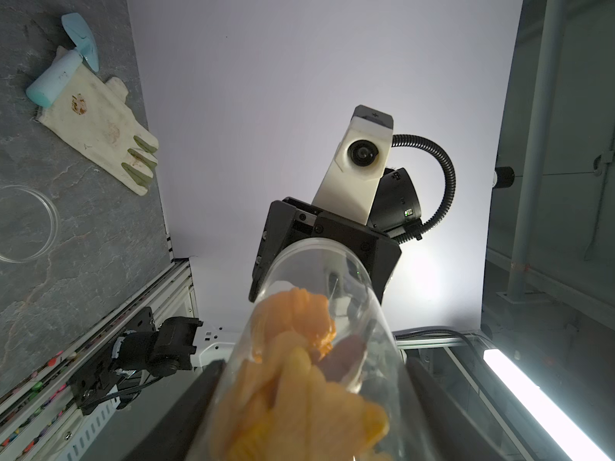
pixel (455, 293) / the stained glove at (95, 120) distance: 39 in.
depth at the stained glove at (95, 120): 17 in.
more distant: pixel (104, 431) or pixel (455, 293): Pixel (455, 293).
range pixel (104, 431) to pixel (250, 227): 19 in.
